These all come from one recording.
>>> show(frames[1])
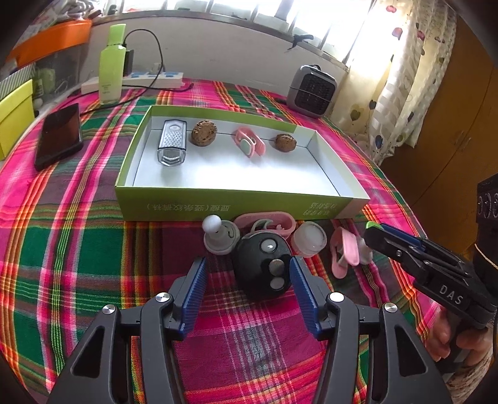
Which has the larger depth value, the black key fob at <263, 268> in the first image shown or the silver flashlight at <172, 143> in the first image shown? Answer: silver flashlight
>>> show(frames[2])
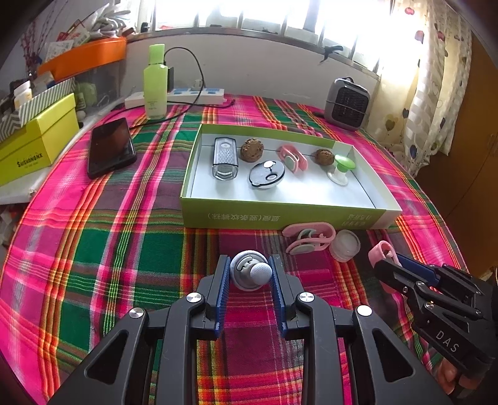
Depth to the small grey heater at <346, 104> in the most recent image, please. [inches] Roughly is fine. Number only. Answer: 15
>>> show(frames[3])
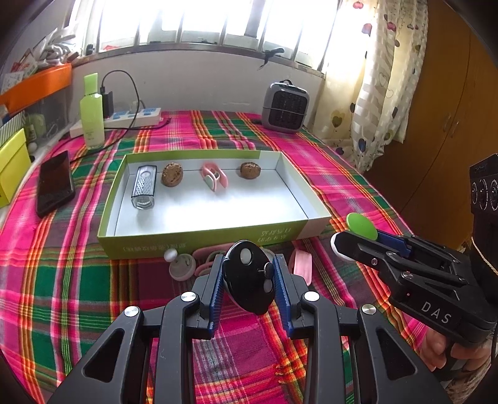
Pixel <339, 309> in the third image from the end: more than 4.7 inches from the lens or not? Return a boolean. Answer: false
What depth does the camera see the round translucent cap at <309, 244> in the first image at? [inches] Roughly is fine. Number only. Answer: 6
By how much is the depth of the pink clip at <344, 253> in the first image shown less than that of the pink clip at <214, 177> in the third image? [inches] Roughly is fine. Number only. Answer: 4
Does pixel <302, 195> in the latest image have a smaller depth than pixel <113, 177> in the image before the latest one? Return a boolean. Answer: false
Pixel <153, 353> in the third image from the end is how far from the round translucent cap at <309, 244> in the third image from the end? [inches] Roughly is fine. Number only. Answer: 5
